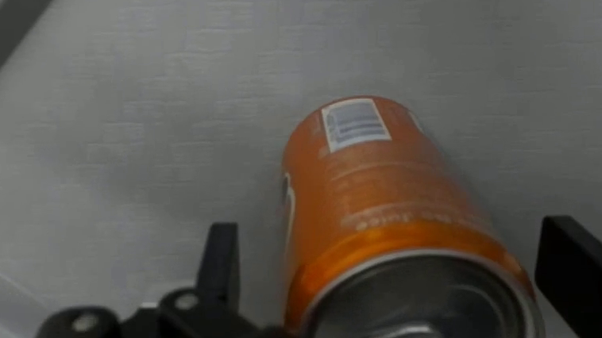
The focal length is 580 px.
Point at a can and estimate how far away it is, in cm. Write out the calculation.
Position in the image: (411, 291)
Opposite edges: (285, 242), (490, 226)
Size in pixels = sqrt((490 - 285)**2 + (242 - 226)**2) = 206 px
Physical size ~ 5.0 cm
Distance from the camera = focal length * physical size / size in pixels = 580 * 5.0 / 206 = 14.1 cm
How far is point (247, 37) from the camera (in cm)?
19.9
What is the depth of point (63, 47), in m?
0.199
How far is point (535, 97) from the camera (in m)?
0.209
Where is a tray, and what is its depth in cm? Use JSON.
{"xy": [133, 53], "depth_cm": 20.0}
